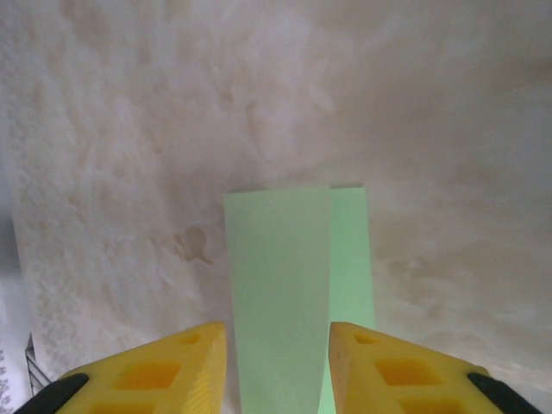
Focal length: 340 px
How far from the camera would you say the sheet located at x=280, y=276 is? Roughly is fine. About 20 centimeters.
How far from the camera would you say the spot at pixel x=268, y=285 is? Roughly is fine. About 20 centimeters.
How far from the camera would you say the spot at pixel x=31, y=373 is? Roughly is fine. About 65 centimeters.
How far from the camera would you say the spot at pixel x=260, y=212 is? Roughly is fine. About 20 centimeters.
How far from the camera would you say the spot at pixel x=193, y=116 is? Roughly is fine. About 23 centimeters.
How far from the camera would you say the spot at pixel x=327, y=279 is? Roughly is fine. About 17 centimeters.
